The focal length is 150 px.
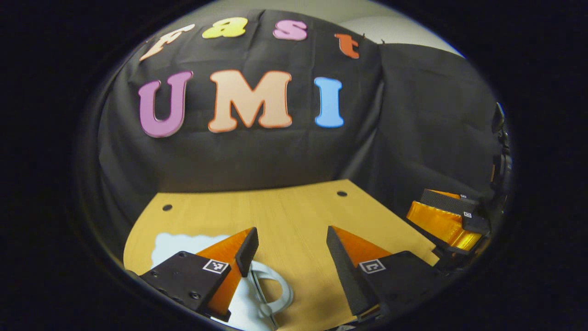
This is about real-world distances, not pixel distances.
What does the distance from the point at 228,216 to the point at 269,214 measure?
0.161 metres

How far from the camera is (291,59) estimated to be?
1.573ft

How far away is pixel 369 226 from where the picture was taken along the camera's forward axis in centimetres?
45.4

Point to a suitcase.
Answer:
(183, 246)

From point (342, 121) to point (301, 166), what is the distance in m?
0.343

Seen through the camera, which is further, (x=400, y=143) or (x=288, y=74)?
(x=400, y=143)

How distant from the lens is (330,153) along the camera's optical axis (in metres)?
0.756

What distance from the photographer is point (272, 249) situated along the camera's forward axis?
0.371m

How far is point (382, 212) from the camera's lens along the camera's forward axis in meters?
0.525

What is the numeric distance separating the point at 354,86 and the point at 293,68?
36.0 centimetres

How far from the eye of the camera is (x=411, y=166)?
0.664m

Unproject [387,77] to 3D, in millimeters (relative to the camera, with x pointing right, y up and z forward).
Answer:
(620, 684, 636)

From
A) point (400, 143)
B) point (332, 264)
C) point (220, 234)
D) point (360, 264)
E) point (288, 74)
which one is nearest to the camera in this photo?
point (360, 264)

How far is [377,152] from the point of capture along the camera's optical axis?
841mm

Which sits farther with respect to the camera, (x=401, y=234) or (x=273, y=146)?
(x=273, y=146)

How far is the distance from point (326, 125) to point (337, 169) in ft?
0.993

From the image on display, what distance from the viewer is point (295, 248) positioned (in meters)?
0.378

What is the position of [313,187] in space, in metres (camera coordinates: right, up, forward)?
(0.101, -0.113, 0.737)
